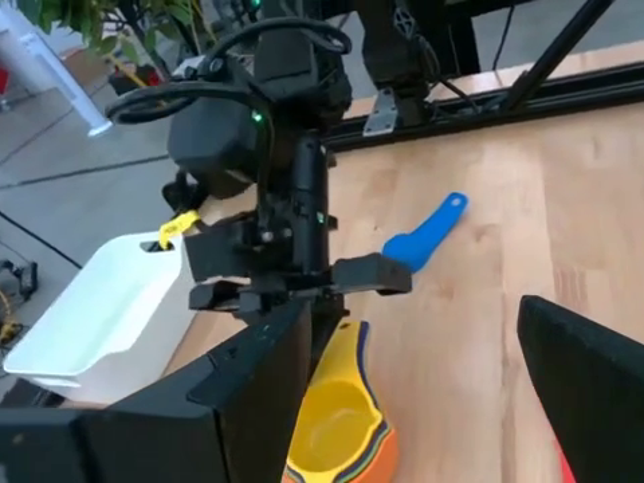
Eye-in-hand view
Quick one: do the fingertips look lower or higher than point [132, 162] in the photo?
lower

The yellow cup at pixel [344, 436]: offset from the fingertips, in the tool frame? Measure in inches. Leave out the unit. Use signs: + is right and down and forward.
(-1.4, 7.6, 6.4)

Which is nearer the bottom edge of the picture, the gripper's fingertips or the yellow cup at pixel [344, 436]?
the yellow cup at pixel [344, 436]

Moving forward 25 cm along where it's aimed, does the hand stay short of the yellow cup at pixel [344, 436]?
nope

